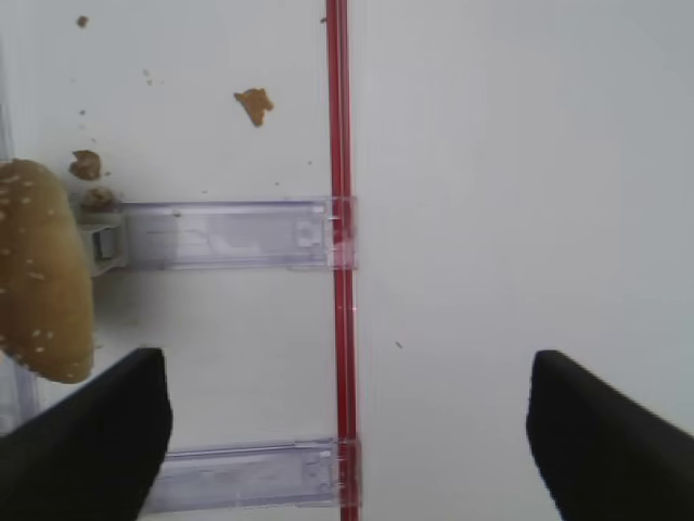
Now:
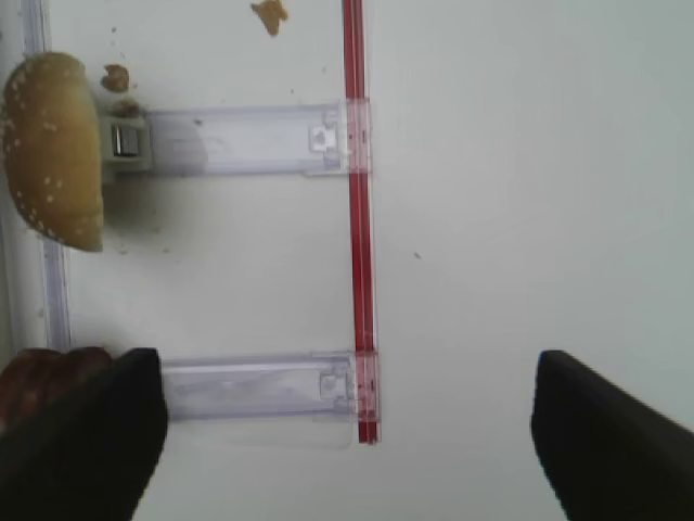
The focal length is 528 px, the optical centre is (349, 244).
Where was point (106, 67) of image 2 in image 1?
[75, 153]
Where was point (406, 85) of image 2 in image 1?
[392, 180]
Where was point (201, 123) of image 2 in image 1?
[181, 216]
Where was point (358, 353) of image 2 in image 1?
[341, 441]
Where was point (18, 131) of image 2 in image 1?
[3, 279]
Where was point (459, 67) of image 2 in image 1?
[444, 164]
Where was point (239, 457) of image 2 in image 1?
out of view
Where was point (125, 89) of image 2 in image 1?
[96, 177]
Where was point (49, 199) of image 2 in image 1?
[38, 349]
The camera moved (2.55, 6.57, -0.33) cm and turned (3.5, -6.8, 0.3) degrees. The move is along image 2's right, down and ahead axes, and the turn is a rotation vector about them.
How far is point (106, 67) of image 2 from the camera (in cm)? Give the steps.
Same point in image 1: (75, 153)
Lens distortion: small
Corrected for the turn = (75, 153) rotated by (-3.5, 6.8, -0.3) degrees = (152, 191)
Shift in y = 191 - 67 = 124 px
Pixels from centre = 191 - 244 = -53 px
Depth = (focal length · move down - pixels from centre · move ahead) / shift = (528 · 6.57 - (-53) · (-0.33)) / 124 = (3468.96 - 17.49) / 124 = 3451.47 / 124 = 27.8 cm
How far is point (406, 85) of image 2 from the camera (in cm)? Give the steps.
Same point in image 1: (392, 180)
Lens distortion: small
Corrected for the turn = (392, 180) rotated by (-3.5, 6.8, -0.3) degrees = (455, 211)
Shift in y = 211 - 85 = 126 px
Pixels from centre = 211 - 244 = -33 px
Depth = (focal length · move down - pixels from centre · move ahead) / shift = (528 · 6.57 - (-33) · (-0.33)) / 126 = (3468.96 - 10.89) / 126 = 3458.07 / 126 = 27.4 cm
